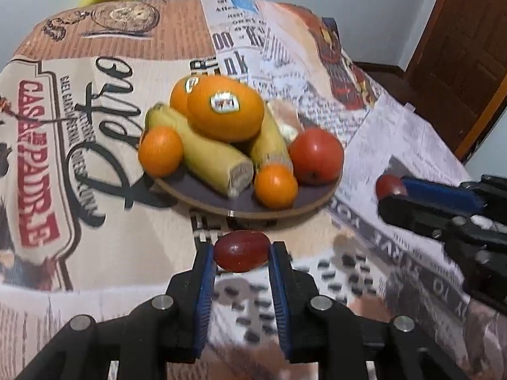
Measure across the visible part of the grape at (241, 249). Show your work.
Physical size ≈ 1.9 cm
Endpoints: (241, 230), (243, 272)
Size in pixels = √((243 - 241)² + (272 - 230)²) = 42 px
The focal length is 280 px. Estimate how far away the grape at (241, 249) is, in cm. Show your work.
Distance from the camera = focal length · physical size / size in pixels = 280 · 1.9 / 42 = 12.7 cm
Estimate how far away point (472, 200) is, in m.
0.117
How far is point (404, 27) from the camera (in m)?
1.602
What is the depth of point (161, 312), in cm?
7.3
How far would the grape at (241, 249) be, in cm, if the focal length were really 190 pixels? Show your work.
Distance from the camera = focal length · physical size / size in pixels = 190 · 1.9 / 42 = 8.6 cm
